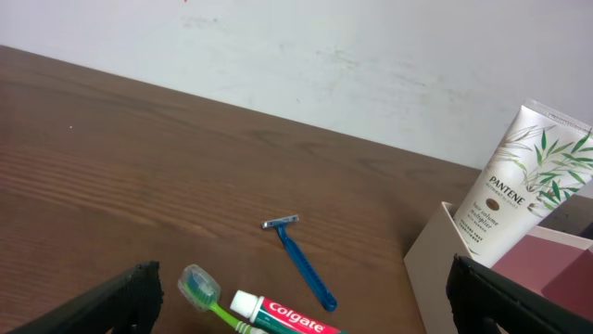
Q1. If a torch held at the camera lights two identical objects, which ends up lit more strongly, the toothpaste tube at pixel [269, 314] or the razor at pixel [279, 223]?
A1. the toothpaste tube

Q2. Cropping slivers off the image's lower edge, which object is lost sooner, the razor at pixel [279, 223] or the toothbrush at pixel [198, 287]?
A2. the toothbrush

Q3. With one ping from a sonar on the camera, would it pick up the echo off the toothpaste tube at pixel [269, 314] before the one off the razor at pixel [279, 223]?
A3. yes

